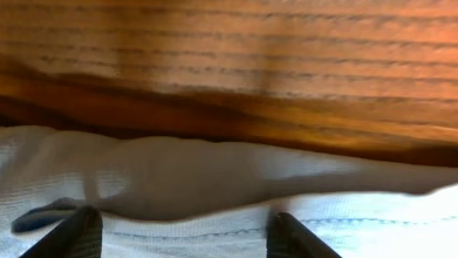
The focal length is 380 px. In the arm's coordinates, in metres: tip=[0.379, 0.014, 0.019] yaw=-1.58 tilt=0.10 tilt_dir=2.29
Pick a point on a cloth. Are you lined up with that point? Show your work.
Cloth: pixel (448, 232)
Spot straight below the gripper: (185, 208)
Error right in the image ~ 0.077 m
Error up in the image ~ -0.013 m
Image right, in the arm's axes = (cos(yaw), sin(yaw)) = (cos(-1.58), sin(-1.58)) = (-0.009, -1.000)
Image up, in the arm's axes = (-sin(yaw), cos(yaw)) = (1.000, -0.009)
Move = error right * image right + error up * image up = 0.077 * (-0.009, -1.000) + (-0.013) * (1.000, -0.009) = (-0.014, -0.077) m
New position = tip + move = (0.379, 0.014) + (-0.014, -0.077) = (0.365, -0.063) m
Length of the move = sqrt((-0.014)**2 + (-0.077)**2) = 0.078 m
Lined up (within 0.02 m)? 0.078 >= 0.02, so no
